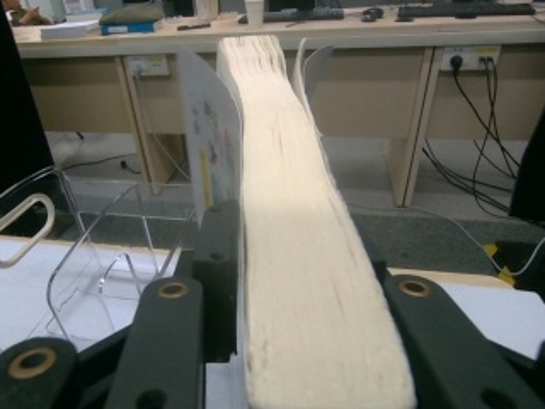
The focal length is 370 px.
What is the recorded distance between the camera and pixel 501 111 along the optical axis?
4.588 feet

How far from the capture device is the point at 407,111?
1474 millimetres

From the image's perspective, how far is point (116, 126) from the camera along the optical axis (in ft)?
5.397

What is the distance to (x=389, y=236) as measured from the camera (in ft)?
5.060

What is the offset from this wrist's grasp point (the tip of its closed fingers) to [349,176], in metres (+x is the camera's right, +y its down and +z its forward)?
(0.397, -0.152, 1.853)

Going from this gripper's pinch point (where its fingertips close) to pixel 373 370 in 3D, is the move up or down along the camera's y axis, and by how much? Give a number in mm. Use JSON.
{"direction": "down", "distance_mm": 18}

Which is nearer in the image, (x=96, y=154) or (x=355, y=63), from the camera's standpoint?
(x=355, y=63)

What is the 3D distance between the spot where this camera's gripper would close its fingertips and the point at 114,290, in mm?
329

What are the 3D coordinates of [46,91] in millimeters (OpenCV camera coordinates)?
(-1017, -511, 1579)

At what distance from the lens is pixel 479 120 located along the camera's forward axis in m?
1.418

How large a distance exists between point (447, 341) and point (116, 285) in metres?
0.389

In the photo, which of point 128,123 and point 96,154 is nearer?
point 128,123

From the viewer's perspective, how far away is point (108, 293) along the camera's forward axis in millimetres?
376

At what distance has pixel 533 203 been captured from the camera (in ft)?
4.226

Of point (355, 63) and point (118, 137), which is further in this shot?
point (118, 137)

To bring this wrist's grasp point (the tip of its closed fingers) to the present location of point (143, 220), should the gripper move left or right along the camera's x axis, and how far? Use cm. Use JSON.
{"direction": "left", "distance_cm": 12.9}

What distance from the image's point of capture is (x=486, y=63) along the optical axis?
1.315 meters

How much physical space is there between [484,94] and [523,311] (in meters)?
1.213

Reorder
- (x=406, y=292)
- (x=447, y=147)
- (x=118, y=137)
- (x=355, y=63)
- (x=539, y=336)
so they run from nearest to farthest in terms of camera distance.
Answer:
(x=406, y=292) < (x=539, y=336) < (x=355, y=63) < (x=447, y=147) < (x=118, y=137)

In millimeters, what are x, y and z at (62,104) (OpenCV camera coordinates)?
(-963, -456, 1611)

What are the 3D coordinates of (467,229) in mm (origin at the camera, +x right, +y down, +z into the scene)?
(787, 101, 1574)

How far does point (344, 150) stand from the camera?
7.324 ft

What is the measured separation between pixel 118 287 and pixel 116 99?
4.591ft

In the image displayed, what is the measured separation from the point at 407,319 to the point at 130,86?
1.663m

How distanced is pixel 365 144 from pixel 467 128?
34.12 inches

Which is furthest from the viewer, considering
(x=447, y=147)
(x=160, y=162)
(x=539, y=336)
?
(x=447, y=147)

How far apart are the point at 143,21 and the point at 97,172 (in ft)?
2.950
